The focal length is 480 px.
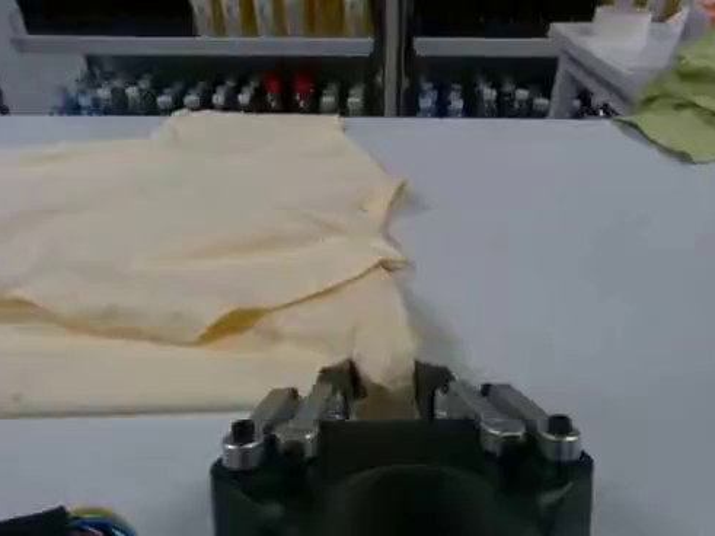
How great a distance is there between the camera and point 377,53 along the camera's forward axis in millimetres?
1135

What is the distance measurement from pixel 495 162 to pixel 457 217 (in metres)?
0.107

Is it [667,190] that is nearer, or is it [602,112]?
[667,190]

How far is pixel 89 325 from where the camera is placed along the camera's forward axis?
264mm

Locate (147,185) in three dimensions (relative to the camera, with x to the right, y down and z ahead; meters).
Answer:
(-0.170, -0.067, 0.397)

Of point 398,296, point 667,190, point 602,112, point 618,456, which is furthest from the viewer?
point 602,112

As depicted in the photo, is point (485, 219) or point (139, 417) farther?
point (485, 219)

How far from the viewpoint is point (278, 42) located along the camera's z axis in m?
1.166

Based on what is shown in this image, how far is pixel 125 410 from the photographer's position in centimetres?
22.3

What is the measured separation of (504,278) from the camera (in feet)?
0.977

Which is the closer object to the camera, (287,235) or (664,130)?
(287,235)

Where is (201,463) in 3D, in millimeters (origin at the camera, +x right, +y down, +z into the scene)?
(-64, 80, 198)

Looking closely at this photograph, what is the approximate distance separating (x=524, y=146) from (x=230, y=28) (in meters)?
0.972

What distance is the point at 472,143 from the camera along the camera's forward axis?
1.525ft

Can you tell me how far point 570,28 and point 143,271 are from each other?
0.969 m

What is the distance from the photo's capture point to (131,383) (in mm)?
232

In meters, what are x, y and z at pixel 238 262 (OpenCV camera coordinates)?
(-0.075, -0.003, 0.305)

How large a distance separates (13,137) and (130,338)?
0.352m

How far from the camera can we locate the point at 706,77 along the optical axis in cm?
52.9

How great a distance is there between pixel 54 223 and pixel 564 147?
1.437 feet

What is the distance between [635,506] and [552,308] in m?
0.117

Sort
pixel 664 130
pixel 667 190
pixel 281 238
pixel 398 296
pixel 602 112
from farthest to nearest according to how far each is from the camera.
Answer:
pixel 602 112 > pixel 664 130 > pixel 667 190 > pixel 281 238 > pixel 398 296

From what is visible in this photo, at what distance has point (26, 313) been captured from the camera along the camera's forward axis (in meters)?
0.274
